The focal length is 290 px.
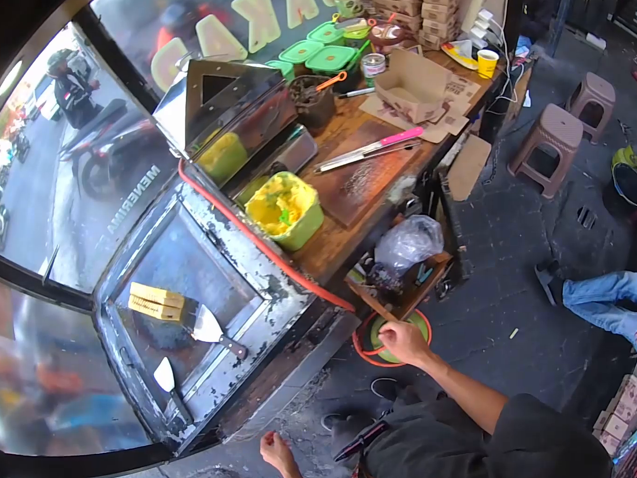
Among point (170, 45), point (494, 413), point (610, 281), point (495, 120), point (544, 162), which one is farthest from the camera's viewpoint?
point (544, 162)

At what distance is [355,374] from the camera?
1356 mm

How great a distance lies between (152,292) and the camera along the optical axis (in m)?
0.737

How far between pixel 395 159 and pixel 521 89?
1.119 metres

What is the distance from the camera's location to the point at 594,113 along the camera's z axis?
1.226 meters

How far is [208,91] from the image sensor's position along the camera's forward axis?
0.557 m

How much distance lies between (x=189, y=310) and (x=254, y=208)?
1.226 ft

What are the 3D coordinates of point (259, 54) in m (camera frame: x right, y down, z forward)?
(-0.244, -0.679, 0.897)

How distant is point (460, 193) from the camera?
1071mm

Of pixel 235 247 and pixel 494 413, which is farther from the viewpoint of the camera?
pixel 235 247

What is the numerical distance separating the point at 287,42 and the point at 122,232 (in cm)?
95.9

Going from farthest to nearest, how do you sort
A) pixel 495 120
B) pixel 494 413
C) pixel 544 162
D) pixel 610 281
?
pixel 544 162 → pixel 495 120 → pixel 610 281 → pixel 494 413

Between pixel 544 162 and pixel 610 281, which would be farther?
pixel 544 162

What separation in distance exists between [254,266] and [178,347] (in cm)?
35.3

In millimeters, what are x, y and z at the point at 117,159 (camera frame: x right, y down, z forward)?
(-1597, -583, 1769)

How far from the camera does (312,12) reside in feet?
2.815

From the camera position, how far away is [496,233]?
4.660 ft

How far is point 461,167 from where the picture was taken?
110.4 centimetres

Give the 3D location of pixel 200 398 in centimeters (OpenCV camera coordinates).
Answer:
(-32.9, 42.1, 63.3)

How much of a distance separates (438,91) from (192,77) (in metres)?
0.647

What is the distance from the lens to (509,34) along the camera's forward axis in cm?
67.7

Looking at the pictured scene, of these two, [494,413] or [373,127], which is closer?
[494,413]

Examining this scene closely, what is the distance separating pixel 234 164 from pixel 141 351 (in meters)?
0.662
